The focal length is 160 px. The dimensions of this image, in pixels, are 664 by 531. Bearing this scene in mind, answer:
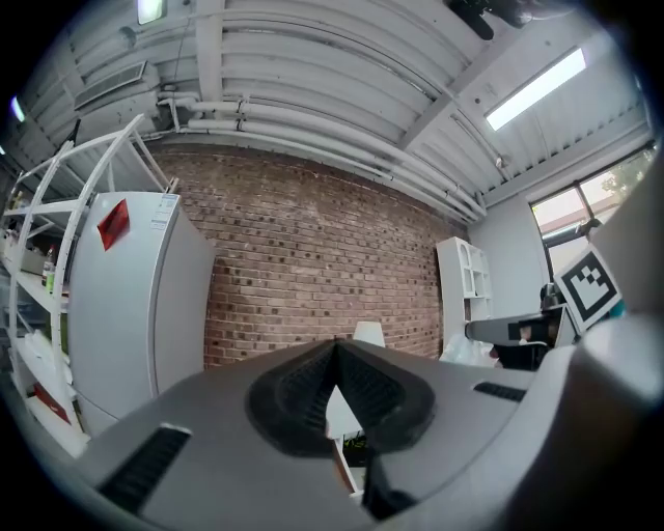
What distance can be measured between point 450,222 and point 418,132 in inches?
60.20

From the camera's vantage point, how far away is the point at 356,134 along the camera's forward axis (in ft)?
3.322

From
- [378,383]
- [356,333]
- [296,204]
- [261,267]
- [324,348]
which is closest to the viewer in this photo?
[378,383]

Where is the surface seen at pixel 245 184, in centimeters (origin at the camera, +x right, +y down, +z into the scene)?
(-67.3, -62.6, 103.4)

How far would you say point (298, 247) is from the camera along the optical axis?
43.06 inches

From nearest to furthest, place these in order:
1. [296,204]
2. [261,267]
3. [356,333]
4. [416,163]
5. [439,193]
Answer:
[356,333] → [261,267] → [296,204] → [416,163] → [439,193]

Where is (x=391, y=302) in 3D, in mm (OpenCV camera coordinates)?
(509, 322, 1295)

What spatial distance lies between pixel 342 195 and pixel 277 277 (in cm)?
91.5

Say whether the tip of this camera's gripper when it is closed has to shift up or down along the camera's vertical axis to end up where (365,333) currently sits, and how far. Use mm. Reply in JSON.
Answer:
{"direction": "down", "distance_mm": 339}

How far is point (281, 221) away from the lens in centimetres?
108.7

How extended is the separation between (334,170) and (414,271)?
1.275 metres

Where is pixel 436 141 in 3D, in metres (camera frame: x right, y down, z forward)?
(1.146, -1.379, 1.279)

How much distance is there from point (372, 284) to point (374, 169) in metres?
1.109

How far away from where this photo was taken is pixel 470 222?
209.5 centimetres

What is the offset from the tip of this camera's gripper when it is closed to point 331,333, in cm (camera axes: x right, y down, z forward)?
(-1.9, 42.6, 93.8)

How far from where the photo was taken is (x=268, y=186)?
3.608 ft

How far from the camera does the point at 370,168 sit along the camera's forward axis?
1.358 meters

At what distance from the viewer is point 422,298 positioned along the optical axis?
145.0cm

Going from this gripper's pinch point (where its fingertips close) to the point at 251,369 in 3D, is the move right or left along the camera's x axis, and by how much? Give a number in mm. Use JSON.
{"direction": "left", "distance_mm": 49}

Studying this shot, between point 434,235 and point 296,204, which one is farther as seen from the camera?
point 434,235

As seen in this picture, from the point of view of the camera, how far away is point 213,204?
91.7cm

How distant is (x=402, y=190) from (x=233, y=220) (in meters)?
1.777

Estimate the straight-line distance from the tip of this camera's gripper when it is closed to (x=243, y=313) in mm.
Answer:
979

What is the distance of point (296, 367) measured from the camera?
2.77 inches

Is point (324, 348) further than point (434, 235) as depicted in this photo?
No

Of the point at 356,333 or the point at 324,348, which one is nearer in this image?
the point at 324,348

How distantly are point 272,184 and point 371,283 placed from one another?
3.735ft
